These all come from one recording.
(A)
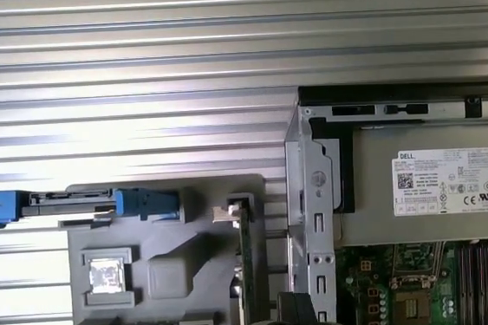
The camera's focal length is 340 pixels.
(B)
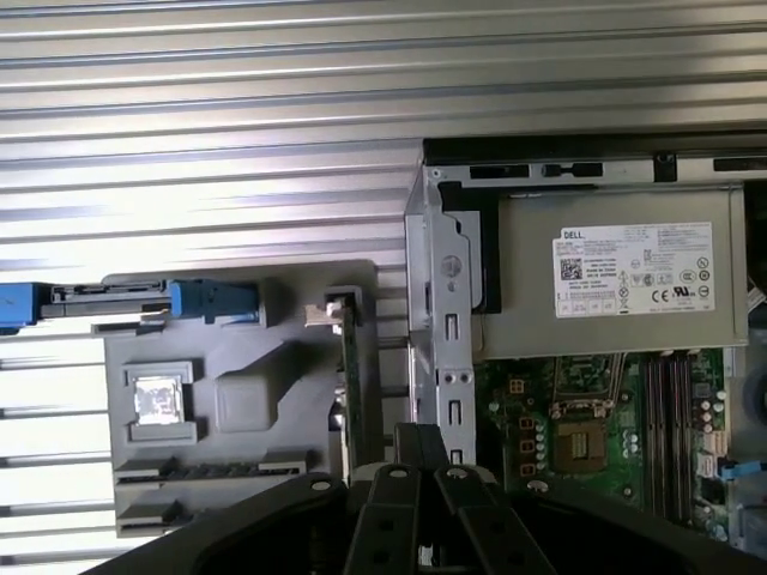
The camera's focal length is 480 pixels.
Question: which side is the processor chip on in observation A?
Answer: left

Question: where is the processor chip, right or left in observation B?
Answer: left

